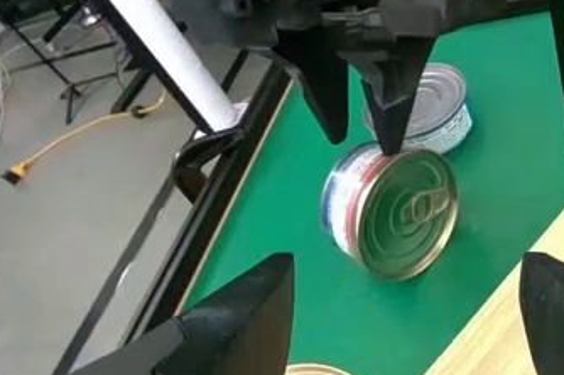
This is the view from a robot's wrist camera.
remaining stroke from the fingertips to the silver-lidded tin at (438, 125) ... 29 centimetres
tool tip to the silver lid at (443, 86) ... 32 centimetres
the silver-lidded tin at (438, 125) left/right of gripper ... right
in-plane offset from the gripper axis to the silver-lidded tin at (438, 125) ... 4 centimetres right and 4 centimetres down
